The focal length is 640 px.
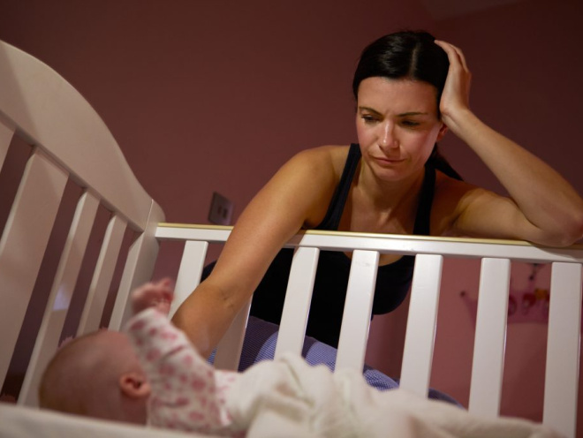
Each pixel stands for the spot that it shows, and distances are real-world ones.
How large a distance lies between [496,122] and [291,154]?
981 mm

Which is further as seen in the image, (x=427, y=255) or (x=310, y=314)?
(x=310, y=314)

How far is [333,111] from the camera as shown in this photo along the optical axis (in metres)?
2.42

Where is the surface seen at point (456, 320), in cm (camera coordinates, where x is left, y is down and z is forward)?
(-66, 41, 257)

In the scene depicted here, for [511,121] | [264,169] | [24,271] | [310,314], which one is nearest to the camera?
[24,271]

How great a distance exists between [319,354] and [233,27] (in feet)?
4.04

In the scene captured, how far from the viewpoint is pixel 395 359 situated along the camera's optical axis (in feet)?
8.91

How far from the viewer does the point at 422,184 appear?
1262mm

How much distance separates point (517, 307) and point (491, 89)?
937 millimetres

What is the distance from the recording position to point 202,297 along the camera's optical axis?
92 centimetres

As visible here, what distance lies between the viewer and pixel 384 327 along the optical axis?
2.68 m

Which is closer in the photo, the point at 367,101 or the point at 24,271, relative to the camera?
the point at 24,271

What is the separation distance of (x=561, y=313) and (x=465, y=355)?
5.13ft

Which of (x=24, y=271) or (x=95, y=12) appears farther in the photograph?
(x=95, y=12)

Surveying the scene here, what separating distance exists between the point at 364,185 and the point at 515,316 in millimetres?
1442

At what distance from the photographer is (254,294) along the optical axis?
4.39 ft

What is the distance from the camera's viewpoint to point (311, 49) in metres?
2.34

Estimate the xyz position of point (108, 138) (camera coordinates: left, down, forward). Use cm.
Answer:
(33, -14, 114)

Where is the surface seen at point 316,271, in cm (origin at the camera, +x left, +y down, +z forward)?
(-5, 10, 125)

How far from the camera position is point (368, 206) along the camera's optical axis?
1.27 metres

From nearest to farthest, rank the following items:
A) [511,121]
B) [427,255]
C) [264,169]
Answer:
[427,255] < [264,169] < [511,121]

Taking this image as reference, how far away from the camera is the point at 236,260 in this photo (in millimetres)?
1002

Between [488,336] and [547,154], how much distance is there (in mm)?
1667
